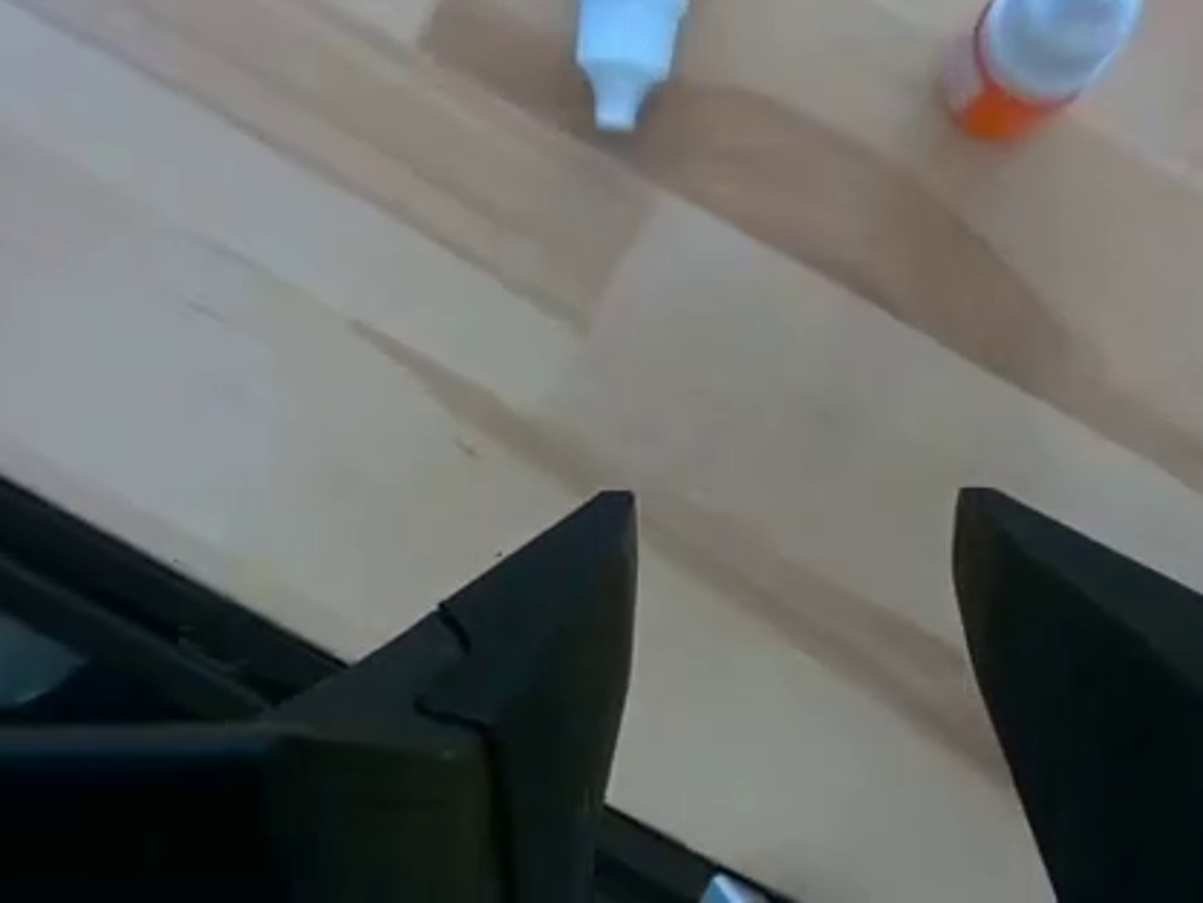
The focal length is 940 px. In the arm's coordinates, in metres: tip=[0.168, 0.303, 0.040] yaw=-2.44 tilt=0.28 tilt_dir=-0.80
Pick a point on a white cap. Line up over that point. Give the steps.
White cap: at (1045, 33)
Where the gripper would land: (795, 468)
Offset right in the picture ≈ 0.032 m
Offset up in the picture ≈ 0.064 m
Picture right, in the arm's axes = (cos(yaw), sin(yaw)) = (cos(-2.44), sin(-2.44)) = (-0.764, -0.645)
Picture up, in the arm's axes = (-sin(yaw), cos(yaw)) = (0.645, -0.764)
Move = offset right × picture right + offset up × picture up = 0.032 × (-0.764, -0.645) + 0.064 × (0.645, -0.764) = (0.017, -0.070) m
Goal = tip + move = (0.168, 0.303) + (0.017, -0.070) = (0.185, 0.233) m
Length of the move = √(0.017² + (-0.070)²) = 0.072 m
Lined up to begin with (within 0.02 m)? 0.072 ≥ 0.02, so no
